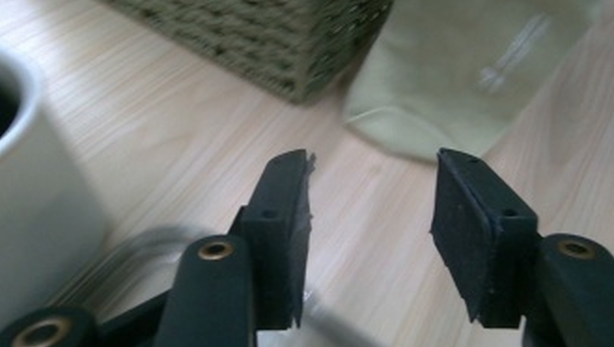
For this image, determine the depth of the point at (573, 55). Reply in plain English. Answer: The camera's distance to the point at (573, 55) comes out to 0.254 m.
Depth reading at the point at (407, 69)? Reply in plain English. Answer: The camera depth at the point at (407, 69) is 0.198 m.
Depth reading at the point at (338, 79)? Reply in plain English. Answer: Along the camera's viewing axis, the point at (338, 79) is 0.230 m out.
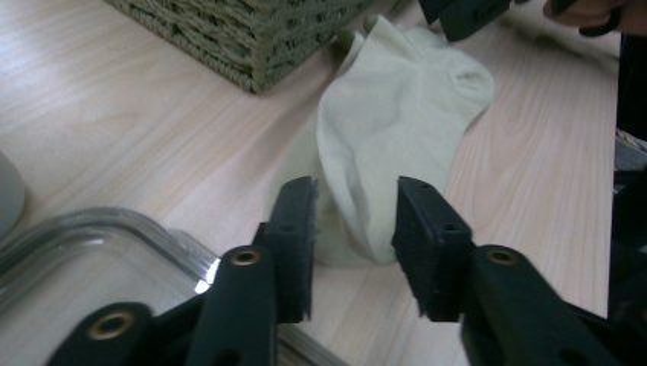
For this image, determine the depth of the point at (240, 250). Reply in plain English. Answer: The camera's distance to the point at (240, 250) comes out to 0.073 m.
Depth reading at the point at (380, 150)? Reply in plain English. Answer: The camera depth at the point at (380, 150) is 0.167 m.
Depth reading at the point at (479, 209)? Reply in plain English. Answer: Along the camera's viewing axis, the point at (479, 209) is 0.170 m out.
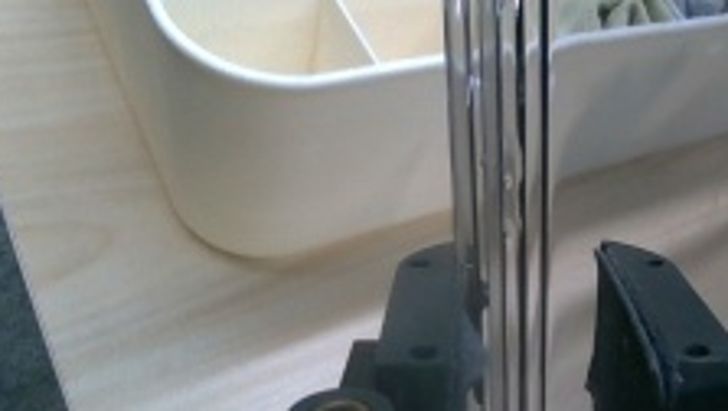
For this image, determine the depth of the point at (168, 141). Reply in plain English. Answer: The camera's distance to the point at (168, 141) comes out to 0.183 m.
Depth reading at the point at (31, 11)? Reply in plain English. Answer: The camera depth at the point at (31, 11) is 0.255 m.
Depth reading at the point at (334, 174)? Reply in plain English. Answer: Along the camera's viewing axis, the point at (334, 174) is 0.180 m out.
